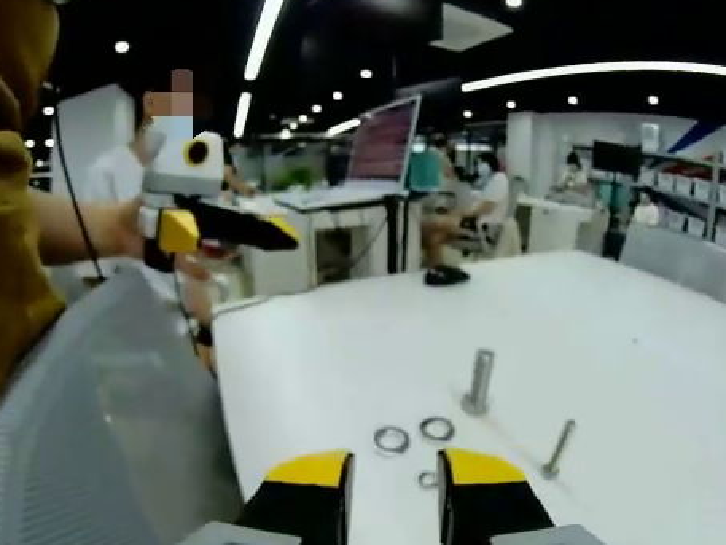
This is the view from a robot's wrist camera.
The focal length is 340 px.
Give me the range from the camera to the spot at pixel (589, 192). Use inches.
136.7 inches
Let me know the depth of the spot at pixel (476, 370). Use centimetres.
30.0 centimetres
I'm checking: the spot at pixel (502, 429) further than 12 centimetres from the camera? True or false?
true
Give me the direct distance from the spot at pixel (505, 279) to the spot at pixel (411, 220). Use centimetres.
183.6 centimetres
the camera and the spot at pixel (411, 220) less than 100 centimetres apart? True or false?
false
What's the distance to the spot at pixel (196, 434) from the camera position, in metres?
0.264 metres
